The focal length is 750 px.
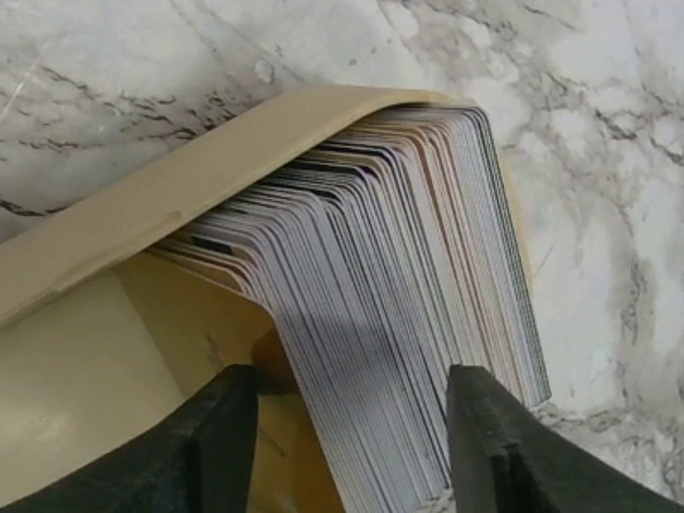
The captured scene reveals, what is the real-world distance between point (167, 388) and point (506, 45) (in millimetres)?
148

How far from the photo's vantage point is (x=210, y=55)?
0.18 meters

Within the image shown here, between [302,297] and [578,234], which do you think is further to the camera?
[578,234]

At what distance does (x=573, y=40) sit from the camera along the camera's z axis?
257 millimetres

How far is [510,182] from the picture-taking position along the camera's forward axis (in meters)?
0.26

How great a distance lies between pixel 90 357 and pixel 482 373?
3.84 inches

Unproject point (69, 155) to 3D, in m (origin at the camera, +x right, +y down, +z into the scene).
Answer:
(-0.060, -0.022, 0.168)

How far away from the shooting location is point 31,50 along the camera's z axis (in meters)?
0.16

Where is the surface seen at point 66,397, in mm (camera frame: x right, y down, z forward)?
(-65, 33, 179)

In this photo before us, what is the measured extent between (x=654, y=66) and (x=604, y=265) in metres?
0.08

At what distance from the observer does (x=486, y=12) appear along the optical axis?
0.23 metres

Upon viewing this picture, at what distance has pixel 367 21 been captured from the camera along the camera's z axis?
206 millimetres

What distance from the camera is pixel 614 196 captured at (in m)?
0.29

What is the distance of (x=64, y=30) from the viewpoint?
0.530ft

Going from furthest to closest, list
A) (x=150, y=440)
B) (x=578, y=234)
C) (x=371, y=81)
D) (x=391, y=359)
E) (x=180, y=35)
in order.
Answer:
(x=578, y=234) > (x=371, y=81) > (x=180, y=35) > (x=391, y=359) > (x=150, y=440)

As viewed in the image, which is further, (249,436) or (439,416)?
(439,416)

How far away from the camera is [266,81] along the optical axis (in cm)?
19.2

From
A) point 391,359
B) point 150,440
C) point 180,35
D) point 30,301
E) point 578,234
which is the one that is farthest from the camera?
point 578,234

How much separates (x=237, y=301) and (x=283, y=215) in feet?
0.06

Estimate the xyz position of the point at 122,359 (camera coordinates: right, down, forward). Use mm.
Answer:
(-53, 25, 184)

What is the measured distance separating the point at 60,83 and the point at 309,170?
0.192 ft

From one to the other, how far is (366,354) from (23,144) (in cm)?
8.5

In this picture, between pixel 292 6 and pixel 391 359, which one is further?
pixel 292 6
